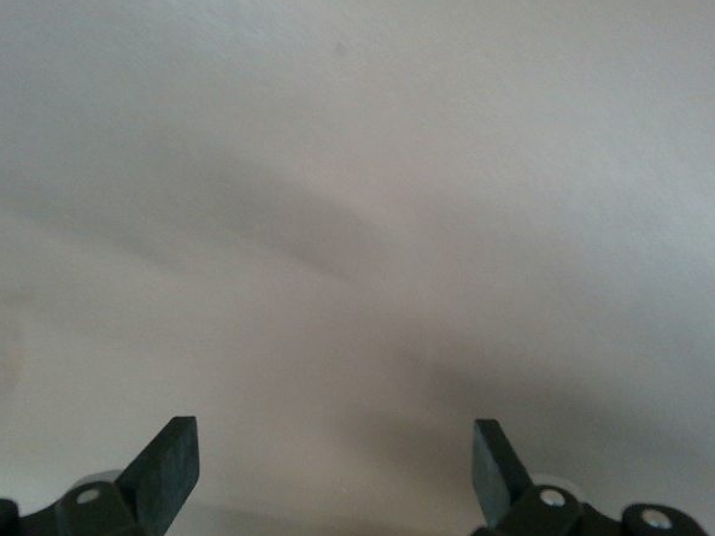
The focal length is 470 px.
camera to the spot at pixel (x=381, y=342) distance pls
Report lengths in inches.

11 inches

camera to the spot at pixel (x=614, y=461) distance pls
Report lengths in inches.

12 inches

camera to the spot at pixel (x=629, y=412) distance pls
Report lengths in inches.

11 inches

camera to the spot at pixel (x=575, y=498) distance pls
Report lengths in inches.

4 inches

